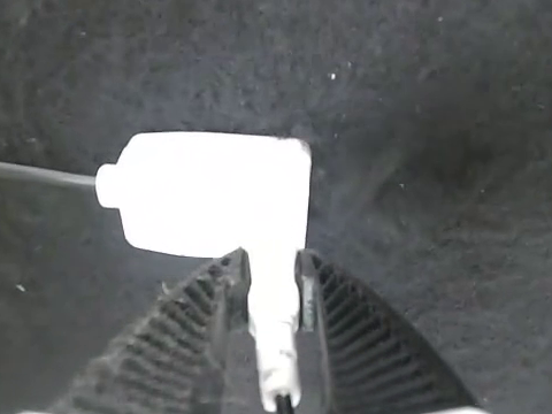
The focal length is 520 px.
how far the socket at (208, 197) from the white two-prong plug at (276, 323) Approximately 41 mm.
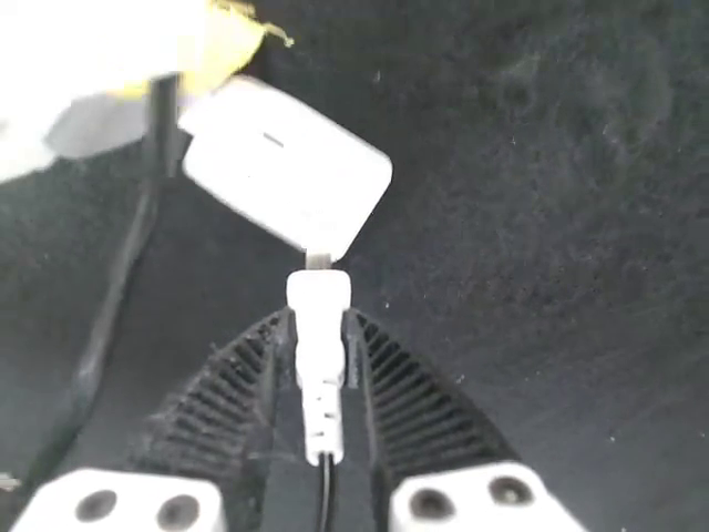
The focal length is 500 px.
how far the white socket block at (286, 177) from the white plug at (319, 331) Approximately 41 mm.
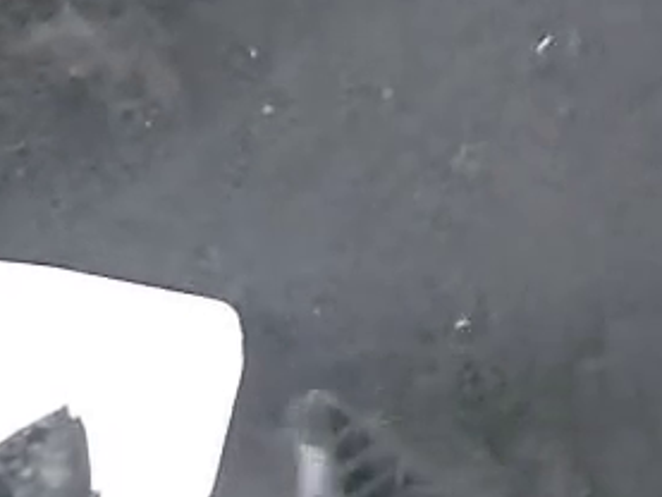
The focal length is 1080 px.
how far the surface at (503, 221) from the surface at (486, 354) Approximately 23 mm.
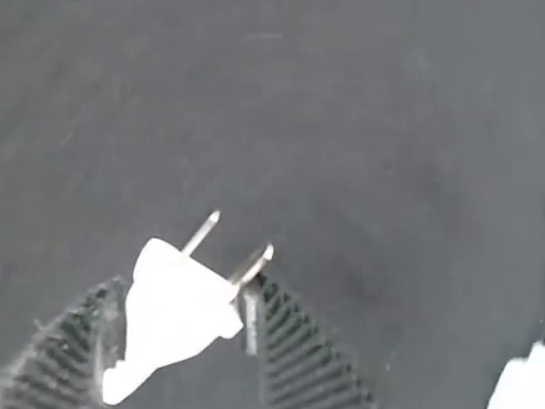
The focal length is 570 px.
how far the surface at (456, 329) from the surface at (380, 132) Approximately 86 mm.
